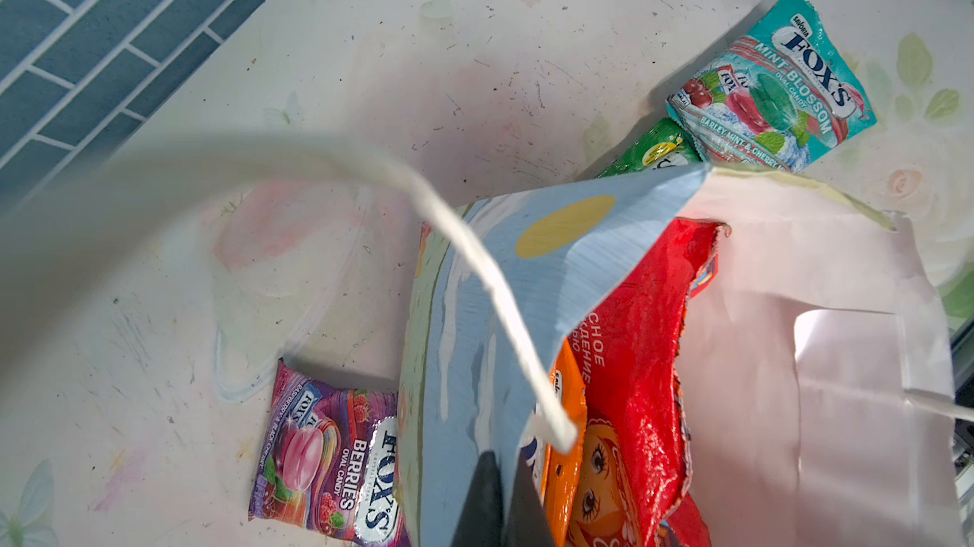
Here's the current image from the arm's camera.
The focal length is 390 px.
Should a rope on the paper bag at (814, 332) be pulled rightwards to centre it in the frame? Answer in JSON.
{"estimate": "no"}
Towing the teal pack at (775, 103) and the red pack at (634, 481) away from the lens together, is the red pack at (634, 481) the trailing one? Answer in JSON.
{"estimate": "yes"}
